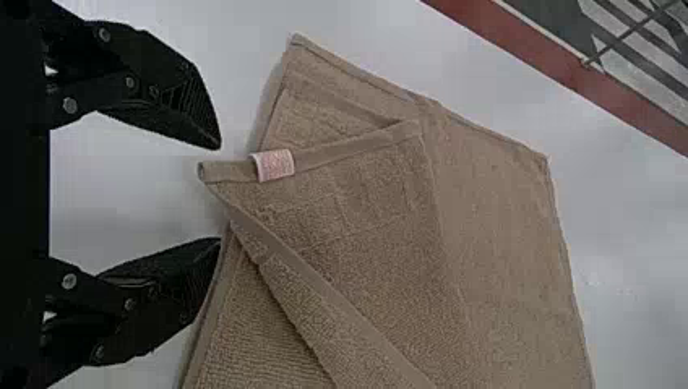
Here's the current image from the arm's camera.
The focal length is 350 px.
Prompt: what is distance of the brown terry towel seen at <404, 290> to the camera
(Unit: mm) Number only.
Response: 265

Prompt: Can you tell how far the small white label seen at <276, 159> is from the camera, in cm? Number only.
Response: 24

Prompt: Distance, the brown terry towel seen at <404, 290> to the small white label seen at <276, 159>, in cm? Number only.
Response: 14

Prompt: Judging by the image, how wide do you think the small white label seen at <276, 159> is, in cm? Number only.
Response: 3

